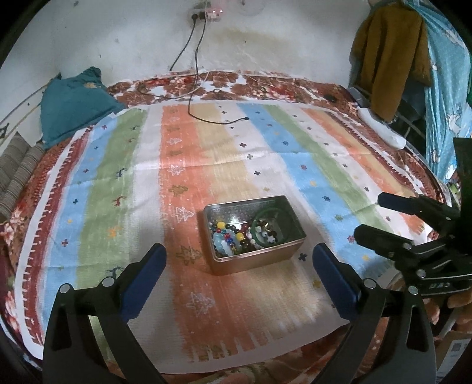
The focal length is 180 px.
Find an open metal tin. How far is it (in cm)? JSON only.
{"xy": [292, 216], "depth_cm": 28.8}
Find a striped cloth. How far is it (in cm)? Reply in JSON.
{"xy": [206, 154], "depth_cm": 46.4}
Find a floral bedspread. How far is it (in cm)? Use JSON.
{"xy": [265, 86], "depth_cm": 89.4}
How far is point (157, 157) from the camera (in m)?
0.425
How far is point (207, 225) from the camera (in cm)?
25.2
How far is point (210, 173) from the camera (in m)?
0.417
